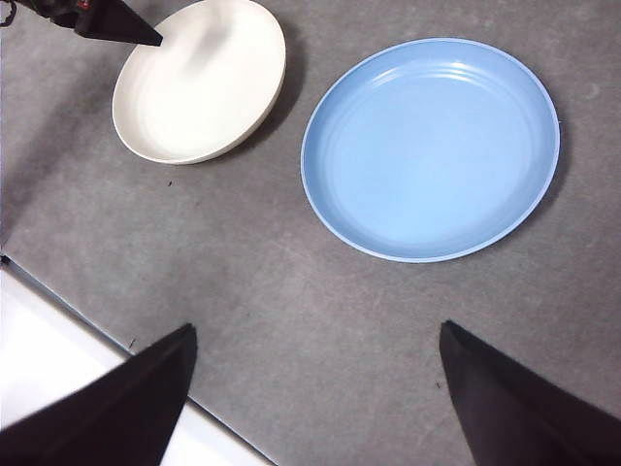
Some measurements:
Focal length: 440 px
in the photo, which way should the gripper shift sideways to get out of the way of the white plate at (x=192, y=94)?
right
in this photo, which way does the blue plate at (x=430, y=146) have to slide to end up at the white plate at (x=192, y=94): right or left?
left
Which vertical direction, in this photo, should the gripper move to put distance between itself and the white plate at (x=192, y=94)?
down
